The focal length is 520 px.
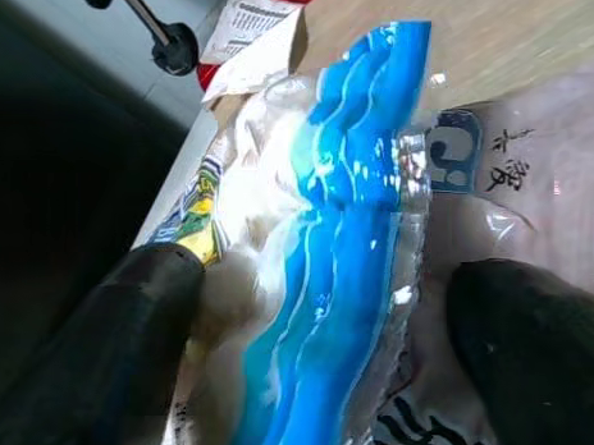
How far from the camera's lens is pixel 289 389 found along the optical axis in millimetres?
71

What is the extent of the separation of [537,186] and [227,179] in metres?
0.067

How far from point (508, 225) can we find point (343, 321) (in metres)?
0.050

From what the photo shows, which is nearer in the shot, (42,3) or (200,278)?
(200,278)

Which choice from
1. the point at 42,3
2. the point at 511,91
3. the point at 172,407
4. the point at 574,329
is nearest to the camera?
the point at 574,329

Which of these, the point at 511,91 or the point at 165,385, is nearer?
the point at 165,385

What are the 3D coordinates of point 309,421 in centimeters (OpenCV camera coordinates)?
(0.2, 2.6, 6.8)

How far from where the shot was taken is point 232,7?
1.090 ft

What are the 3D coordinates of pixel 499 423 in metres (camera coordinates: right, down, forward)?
(0.031, 0.031, 0.079)

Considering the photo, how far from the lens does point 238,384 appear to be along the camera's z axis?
0.083m

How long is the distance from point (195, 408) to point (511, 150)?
0.280 feet

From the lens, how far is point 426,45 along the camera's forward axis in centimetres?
9.8

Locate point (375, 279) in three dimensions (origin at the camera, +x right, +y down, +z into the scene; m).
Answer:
(0.012, 0.009, 0.079)

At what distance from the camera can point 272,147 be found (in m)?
0.111

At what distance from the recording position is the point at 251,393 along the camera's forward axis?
78 mm

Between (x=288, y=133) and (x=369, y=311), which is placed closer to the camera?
(x=369, y=311)

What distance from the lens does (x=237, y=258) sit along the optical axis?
106 millimetres

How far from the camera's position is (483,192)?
11.4 cm

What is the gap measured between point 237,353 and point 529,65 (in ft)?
0.340

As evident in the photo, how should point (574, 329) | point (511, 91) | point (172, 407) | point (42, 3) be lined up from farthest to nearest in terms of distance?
point (42, 3) → point (511, 91) → point (172, 407) → point (574, 329)

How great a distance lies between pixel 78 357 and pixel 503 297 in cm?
6.3

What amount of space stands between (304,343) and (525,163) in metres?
0.068

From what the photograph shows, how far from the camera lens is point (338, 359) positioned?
0.072 m
